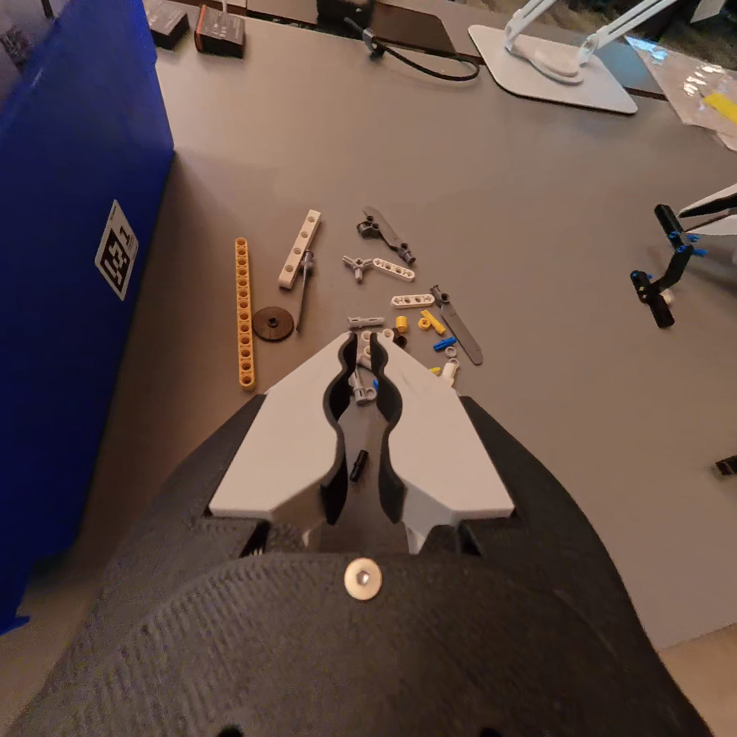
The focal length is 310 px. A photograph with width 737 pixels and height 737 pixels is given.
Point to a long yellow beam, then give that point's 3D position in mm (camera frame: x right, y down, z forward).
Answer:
(244, 315), at (-73, -31, 182)

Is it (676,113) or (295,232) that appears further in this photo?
(676,113)

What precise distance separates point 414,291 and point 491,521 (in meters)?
0.18

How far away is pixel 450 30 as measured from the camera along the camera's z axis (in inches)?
16.63

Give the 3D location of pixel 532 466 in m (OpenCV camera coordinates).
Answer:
(0.039, 0.024, 0.074)

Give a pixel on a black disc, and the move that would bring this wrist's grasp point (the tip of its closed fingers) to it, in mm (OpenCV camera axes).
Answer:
[273,323], offset (-58, -13, 34)

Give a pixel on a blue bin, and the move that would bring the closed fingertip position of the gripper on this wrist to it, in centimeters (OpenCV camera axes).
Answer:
[80,239], offset (-11.3, -3.6, -3.2)

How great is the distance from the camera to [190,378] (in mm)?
167

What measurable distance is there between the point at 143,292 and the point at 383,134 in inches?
10.07

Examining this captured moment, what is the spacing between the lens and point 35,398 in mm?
101

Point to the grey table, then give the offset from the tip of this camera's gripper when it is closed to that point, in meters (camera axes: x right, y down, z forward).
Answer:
(478, 179), offset (0.105, -0.165, 0.141)

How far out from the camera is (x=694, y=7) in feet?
10.41

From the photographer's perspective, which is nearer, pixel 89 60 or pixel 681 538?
pixel 89 60

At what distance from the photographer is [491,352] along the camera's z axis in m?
0.21

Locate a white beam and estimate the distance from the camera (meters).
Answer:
[299, 249], 0.208 meters

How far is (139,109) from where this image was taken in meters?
0.17

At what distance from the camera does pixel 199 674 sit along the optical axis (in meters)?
0.04

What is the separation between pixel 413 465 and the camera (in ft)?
0.24

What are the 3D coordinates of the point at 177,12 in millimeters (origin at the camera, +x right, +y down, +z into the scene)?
(-176, -328, 285)

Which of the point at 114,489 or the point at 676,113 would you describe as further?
the point at 676,113

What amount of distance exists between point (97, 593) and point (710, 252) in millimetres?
549

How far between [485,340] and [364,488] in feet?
0.43
